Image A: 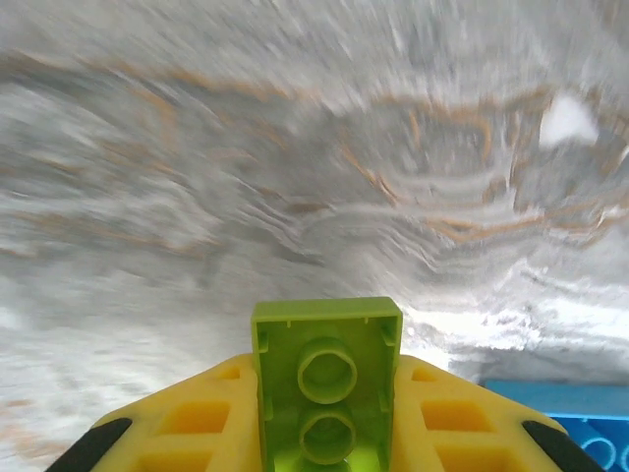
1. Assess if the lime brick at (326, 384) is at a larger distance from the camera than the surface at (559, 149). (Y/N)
N
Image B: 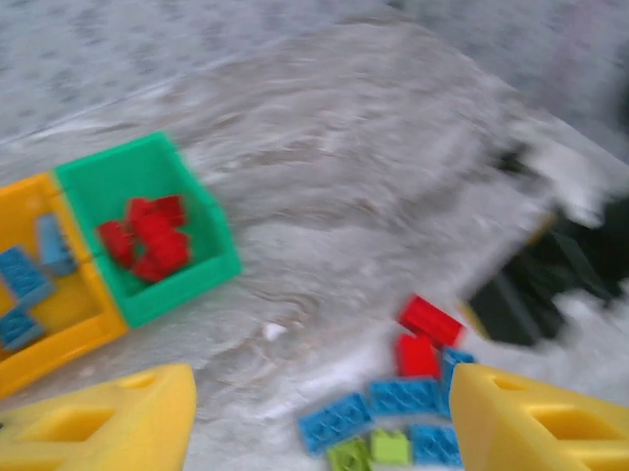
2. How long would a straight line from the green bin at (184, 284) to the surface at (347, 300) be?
~173mm
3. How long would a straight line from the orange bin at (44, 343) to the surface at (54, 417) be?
About 342mm apart.
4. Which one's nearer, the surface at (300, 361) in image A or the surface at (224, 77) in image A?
Pretty sure it's the surface at (300, 361) in image A.
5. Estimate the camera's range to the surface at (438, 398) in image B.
Maybe 373mm.
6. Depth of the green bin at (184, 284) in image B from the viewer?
Roughly 394mm from the viewpoint.
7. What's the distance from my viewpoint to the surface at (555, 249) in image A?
Depth: 137mm.
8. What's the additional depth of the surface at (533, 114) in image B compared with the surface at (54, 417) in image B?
By about 586mm.
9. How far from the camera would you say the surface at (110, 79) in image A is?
That's 116mm.
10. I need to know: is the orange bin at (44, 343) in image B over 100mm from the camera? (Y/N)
Y
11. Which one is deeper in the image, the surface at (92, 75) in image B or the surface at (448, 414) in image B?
The more distant is the surface at (92, 75) in image B.
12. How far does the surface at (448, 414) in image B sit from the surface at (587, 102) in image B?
Approximately 591mm.
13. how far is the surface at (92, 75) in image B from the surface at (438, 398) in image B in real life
~592mm
